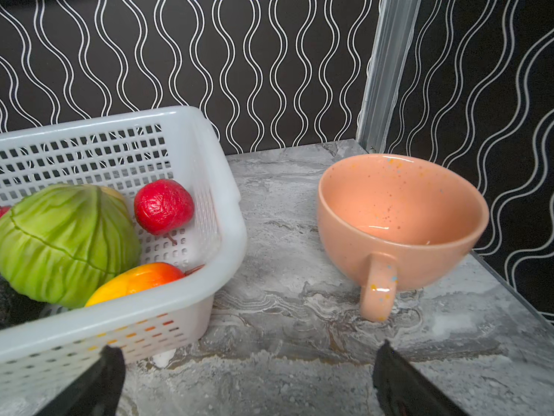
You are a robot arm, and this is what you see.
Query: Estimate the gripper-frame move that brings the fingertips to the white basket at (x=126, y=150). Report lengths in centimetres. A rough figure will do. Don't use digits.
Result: fifteen centimetres to the left, two centimetres up, twenty-five centimetres forward
